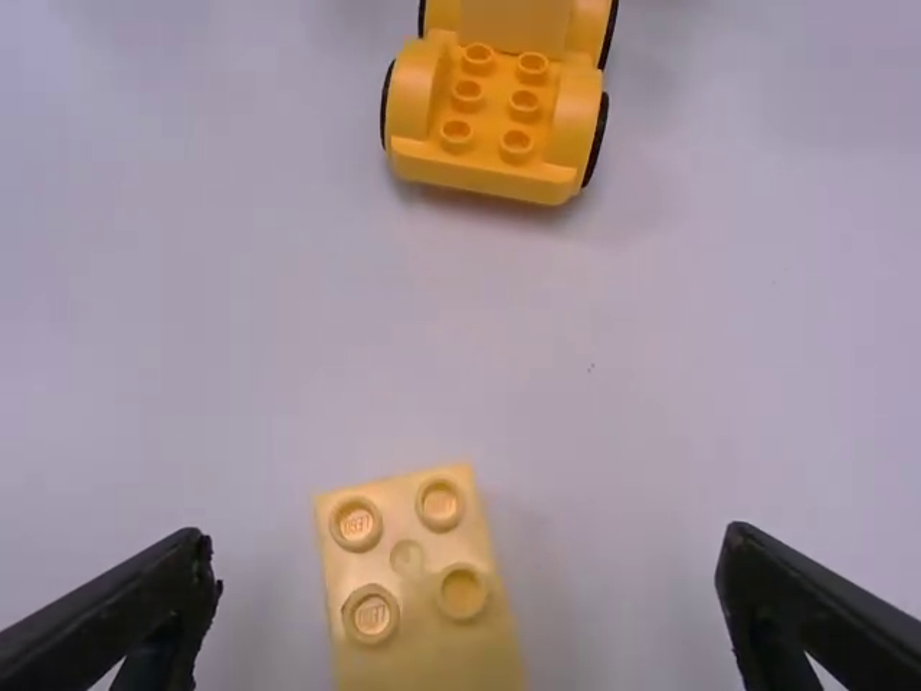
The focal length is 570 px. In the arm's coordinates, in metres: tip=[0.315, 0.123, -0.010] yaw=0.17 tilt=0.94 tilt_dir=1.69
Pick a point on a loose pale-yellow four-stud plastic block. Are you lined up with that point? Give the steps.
Loose pale-yellow four-stud plastic block: at (418, 592)
Where the gripper would land, going straight down: (463, 565)
Error right in the image ≈ -0.008 m
Error up in the image ≈ -0.005 m
Image right, in the arm's axes = (cos(yaw), sin(yaw)) = (cos(0.17), sin(0.17)) = (0.986, 0.169)
Image up, in the arm's axes = (-sin(yaw), cos(yaw)) = (-0.169, 0.986)
Move = error right × image right + error up × image up = -0.008 × (0.986, 0.169) + (-0.005) × (-0.169, 0.986) = (-0.007, -0.006) m
Goal = tip + move = (0.315, 0.123) + (-0.007, -0.006) = (0.308, 0.117) m
Length of the move = √((-0.007)² + (-0.006)²) = 0.009 m
Lined up (within 0.02 m)? 0.009 < 0.02, so yes
